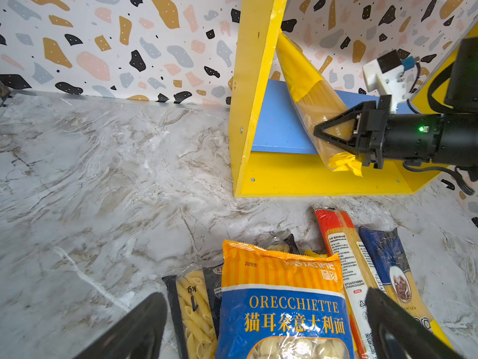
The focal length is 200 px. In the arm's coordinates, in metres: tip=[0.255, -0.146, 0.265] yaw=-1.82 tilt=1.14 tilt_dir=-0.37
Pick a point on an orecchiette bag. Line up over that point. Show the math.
Orecchiette bag: at (282, 310)
Spot straight below the gripper: (227, 336)
Gap right in the picture: about 0.056 m
Gap up in the picture: about 0.022 m
Picture right, in the arm's axes = (cos(yaw), sin(yaw)) = (cos(-1.82), sin(-1.82)) = (-0.247, -0.969)
Picture up, in the arm's axes = (-sin(yaw), cos(yaw)) = (0.969, -0.247)
Move = gap right * picture right + gap up * picture up = 0.056 * (-0.247, -0.969) + 0.022 * (0.969, -0.247) = (0.007, -0.060) m
Target = tip + move = (0.255, -0.146) + (0.007, -0.060) = (0.262, -0.206) m
Distance to move = sqrt(0.007^2 + (-0.060)^2) = 0.060 m
Lined up already (within 0.02 m)? 0.060 >= 0.02, so no
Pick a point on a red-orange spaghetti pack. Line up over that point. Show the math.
Red-orange spaghetti pack: at (344, 242)
Spot straight below the gripper: (227, 336)
Gap right in the picture: about 0.206 m
Gap up in the picture: about 0.140 m
Picture right, in the arm's axes = (cos(yaw), sin(yaw)) = (cos(-1.82), sin(-1.82)) = (-0.247, -0.969)
Picture up, in the arm's axes = (-sin(yaw), cos(yaw)) = (0.969, -0.247)
Move = gap right * picture right + gap up * picture up = 0.206 * (-0.247, -0.969) + 0.140 * (0.969, -0.247) = (0.085, -0.234) m
Target = tip + move = (0.255, -0.146) + (0.085, -0.234) = (0.340, -0.380) m
Distance to move = sqrt(0.085^2 + (-0.234)^2) = 0.249 m
Lined up already (within 0.02 m)? 0.249 >= 0.02, so no
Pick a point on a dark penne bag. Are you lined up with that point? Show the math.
Dark penne bag: at (194, 298)
Spot straight below the gripper: (227, 336)
Gap right in the picture: about -0.044 m
Gap up in the picture: about 0.043 m
Picture right, in the arm's axes = (cos(yaw), sin(yaw)) = (cos(-1.82), sin(-1.82)) = (-0.247, -0.969)
Picture up, in the arm's axes = (-sin(yaw), cos(yaw)) = (0.969, -0.247)
Move = gap right * picture right + gap up * picture up = -0.044 * (-0.247, -0.969) + 0.043 * (0.969, -0.247) = (0.053, 0.032) m
Target = tip + move = (0.255, -0.146) + (0.053, 0.032) = (0.308, -0.114) m
Distance to move = sqrt(0.053^2 + 0.032^2) = 0.062 m
Lined up (within 0.02 m)? 0.062 >= 0.02, so no
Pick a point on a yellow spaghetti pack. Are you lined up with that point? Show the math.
Yellow spaghetti pack: at (306, 90)
Spot straight below the gripper: (227, 336)
Gap right in the picture: about 0.085 m
Gap up in the picture: about 0.313 m
Picture right, in the arm's axes = (cos(yaw), sin(yaw)) = (cos(-1.82), sin(-1.82)) = (-0.247, -0.969)
Picture up, in the arm's axes = (-sin(yaw), cos(yaw)) = (0.969, -0.247)
Move = gap right * picture right + gap up * picture up = 0.085 * (-0.247, -0.969) + 0.313 * (0.969, -0.247) = (0.282, -0.160) m
Target = tip + move = (0.255, -0.146) + (0.282, -0.160) = (0.537, -0.306) m
Distance to move = sqrt(0.282^2 + (-0.160)^2) = 0.324 m
Lined up (within 0.02 m)? 0.324 >= 0.02, so no
